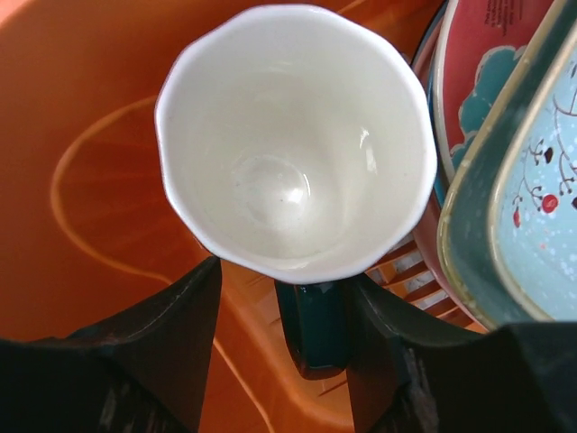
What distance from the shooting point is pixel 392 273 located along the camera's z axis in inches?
9.20

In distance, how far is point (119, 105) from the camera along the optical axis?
0.127m

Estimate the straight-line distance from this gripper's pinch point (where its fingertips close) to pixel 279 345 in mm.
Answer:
116

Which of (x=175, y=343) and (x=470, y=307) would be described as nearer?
(x=175, y=343)

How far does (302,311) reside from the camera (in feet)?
0.400

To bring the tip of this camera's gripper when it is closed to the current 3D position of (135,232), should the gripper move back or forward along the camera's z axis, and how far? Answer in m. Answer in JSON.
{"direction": "forward", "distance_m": 0.024}

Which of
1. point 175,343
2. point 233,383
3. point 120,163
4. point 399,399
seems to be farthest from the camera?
point 233,383

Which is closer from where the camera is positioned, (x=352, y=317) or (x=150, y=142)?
(x=352, y=317)

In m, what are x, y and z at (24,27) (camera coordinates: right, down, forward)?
(-0.058, -0.042, 0.077)

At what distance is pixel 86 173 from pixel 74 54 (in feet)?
0.182

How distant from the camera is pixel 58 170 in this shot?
0.403 ft

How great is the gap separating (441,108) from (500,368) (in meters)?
0.124

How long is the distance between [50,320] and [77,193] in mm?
47

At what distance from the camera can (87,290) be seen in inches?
5.42

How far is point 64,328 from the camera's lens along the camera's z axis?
0.123 m

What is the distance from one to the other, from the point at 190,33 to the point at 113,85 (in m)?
0.030

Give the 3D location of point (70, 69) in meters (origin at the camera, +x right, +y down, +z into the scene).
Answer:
(-0.060, -0.041, 0.096)

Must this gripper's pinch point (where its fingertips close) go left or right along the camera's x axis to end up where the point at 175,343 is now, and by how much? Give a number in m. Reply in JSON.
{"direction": "left", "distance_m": 0.024}

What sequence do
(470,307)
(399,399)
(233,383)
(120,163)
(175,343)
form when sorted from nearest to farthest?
(399,399)
(175,343)
(470,307)
(120,163)
(233,383)

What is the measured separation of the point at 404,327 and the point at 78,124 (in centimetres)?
11.8

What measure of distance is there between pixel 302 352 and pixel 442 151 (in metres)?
0.094

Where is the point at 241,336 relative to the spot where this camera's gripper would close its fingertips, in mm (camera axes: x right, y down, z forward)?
(-26, 56, 78)

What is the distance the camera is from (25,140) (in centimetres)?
10.2

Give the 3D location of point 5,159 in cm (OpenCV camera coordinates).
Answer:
(-8.1, -1.7, 10.0)

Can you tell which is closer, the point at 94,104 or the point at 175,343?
the point at 175,343

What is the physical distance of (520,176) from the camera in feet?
0.342

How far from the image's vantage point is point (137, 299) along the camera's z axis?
0.161 meters
